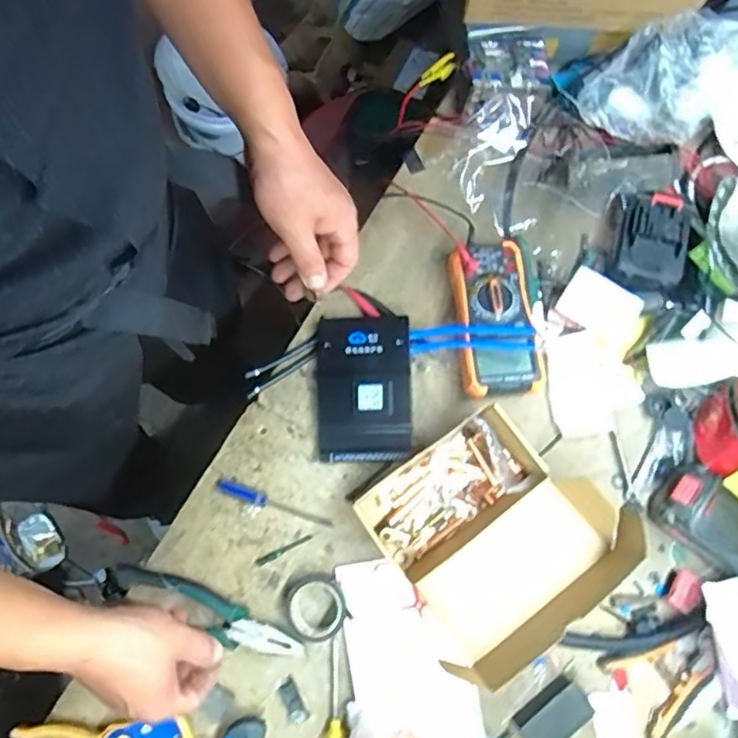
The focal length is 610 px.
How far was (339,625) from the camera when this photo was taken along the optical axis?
602 mm

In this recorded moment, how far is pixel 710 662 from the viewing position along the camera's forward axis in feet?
2.037

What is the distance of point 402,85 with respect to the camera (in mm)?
1475

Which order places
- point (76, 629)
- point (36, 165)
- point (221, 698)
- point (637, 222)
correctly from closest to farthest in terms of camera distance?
1. point (36, 165)
2. point (76, 629)
3. point (221, 698)
4. point (637, 222)

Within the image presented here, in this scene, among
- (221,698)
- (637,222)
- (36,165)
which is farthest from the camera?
(637,222)

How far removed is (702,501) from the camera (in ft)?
2.024

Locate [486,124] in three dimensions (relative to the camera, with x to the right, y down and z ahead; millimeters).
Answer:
(139, -290, 732)

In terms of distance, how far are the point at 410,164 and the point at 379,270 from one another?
145mm

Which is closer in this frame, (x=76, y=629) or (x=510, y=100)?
(x=76, y=629)

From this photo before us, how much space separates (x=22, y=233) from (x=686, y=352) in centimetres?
63.5

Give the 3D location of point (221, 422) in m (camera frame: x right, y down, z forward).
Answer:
(-0.331, 0.121, 1.353)

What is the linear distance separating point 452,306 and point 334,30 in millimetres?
1155

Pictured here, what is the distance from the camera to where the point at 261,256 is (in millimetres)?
1407

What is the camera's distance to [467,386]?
2.168 ft

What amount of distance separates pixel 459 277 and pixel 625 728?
500mm

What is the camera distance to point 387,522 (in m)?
0.638

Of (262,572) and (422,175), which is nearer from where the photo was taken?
(262,572)

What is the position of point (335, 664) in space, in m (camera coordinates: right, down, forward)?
(-0.034, 0.299, 0.603)

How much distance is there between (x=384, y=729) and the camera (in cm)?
58.0

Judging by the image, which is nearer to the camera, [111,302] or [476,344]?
[111,302]

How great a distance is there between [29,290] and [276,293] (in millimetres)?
1111

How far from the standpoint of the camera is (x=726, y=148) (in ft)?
2.497

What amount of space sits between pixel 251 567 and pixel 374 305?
1.042 feet
